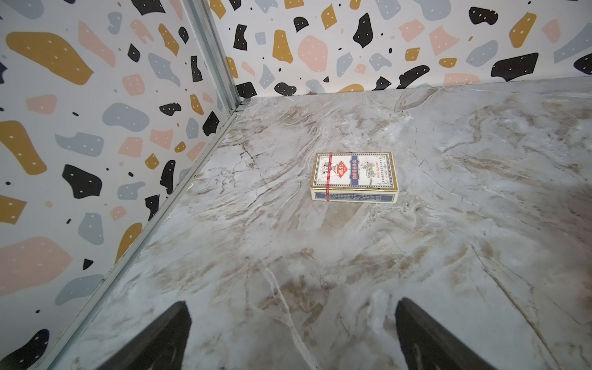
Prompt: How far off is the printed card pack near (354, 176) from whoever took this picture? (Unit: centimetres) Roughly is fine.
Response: about 22 cm

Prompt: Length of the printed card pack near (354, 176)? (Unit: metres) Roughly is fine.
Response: about 0.09 m

